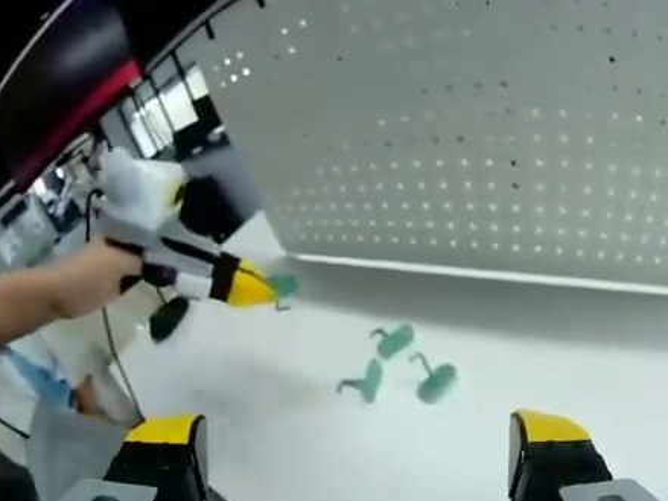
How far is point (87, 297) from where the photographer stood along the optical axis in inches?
9.30

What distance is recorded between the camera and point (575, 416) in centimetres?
19.2

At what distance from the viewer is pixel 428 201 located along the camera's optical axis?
0.35m

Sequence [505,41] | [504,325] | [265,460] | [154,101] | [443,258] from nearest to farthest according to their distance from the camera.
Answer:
[505,41]
[265,460]
[504,325]
[443,258]
[154,101]

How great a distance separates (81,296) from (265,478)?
0.25 m

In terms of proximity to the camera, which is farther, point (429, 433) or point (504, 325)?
point (504, 325)

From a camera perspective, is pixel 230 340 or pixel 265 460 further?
pixel 230 340

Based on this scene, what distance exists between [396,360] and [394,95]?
27.0 centimetres

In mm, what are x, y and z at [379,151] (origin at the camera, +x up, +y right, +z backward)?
(108, 48, -338)

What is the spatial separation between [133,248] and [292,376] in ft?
0.73

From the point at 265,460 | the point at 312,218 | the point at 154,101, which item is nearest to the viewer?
the point at 265,460

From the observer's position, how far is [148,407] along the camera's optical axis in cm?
37.2

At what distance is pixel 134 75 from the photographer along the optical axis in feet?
1.67

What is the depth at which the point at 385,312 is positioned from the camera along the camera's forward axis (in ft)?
1.25

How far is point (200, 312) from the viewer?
52.1 cm

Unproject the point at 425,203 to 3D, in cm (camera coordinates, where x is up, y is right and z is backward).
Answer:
(5.4, 10.2, -35.1)

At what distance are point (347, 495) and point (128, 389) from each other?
405mm

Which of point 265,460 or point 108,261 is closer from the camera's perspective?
point 108,261

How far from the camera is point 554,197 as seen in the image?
26.1cm

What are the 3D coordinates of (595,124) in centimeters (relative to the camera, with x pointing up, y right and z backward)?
(11.5, 22.3, -19.5)

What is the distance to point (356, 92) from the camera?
0.30m

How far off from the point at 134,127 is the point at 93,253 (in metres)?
5.87

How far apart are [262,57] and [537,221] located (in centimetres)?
35.8
